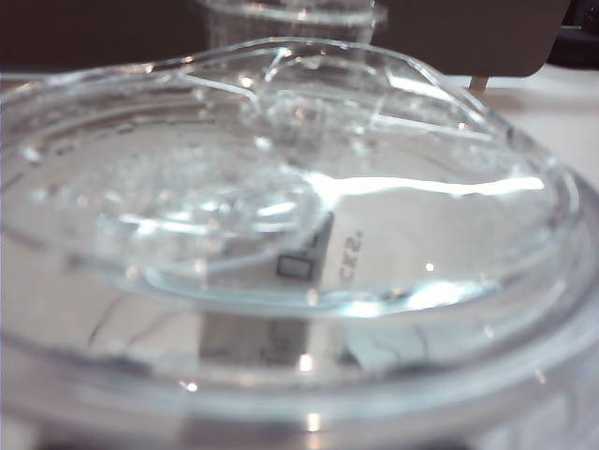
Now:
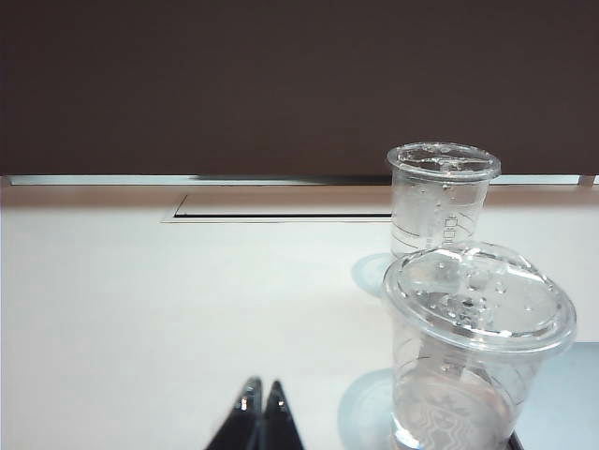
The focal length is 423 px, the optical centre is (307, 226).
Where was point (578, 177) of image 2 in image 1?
[470, 79]
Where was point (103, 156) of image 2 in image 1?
out of view
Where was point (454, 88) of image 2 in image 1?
out of view
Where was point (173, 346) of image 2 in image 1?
out of view
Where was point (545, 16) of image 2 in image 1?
out of view
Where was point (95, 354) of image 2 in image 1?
out of view
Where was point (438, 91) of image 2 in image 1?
out of view
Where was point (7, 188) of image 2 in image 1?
out of view
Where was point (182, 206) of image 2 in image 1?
out of view
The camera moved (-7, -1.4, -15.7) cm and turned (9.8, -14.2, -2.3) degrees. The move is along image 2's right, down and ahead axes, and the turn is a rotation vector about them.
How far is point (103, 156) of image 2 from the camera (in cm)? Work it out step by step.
In image 1: out of view, so can't triangulate
Depth ≈ 70.0 cm
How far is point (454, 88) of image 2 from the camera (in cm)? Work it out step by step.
In image 1: out of view, so can't triangulate
Depth ≈ 64.7 cm
